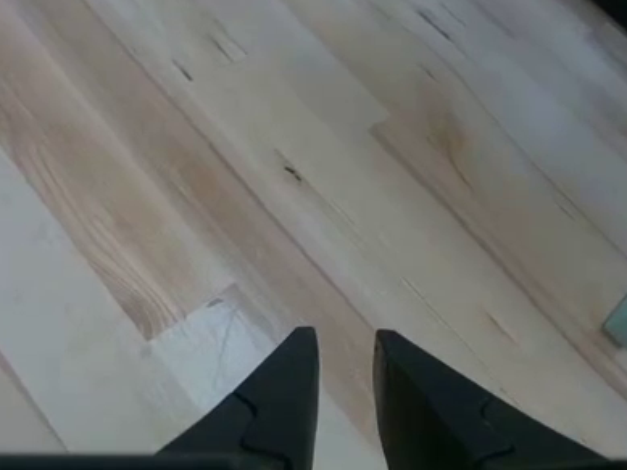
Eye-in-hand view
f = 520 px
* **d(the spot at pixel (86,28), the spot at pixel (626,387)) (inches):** 12.4
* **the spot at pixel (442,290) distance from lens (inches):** 9.6
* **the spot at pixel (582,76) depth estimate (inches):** 13.8
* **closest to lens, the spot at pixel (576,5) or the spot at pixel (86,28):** spot at pixel (86,28)
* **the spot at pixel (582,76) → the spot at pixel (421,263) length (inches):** 7.8
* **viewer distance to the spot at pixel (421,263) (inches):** 9.8
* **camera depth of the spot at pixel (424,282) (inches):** 9.6
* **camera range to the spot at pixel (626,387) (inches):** 9.6
